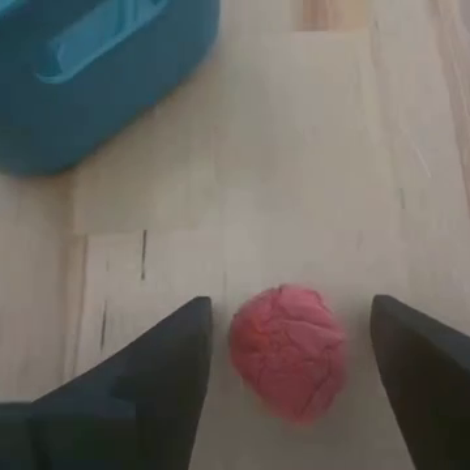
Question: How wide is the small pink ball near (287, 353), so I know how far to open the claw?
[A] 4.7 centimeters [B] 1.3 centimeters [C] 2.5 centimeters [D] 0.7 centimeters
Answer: [C] 2.5 centimeters

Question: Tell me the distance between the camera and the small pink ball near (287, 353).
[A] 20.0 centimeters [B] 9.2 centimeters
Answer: [B] 9.2 centimeters

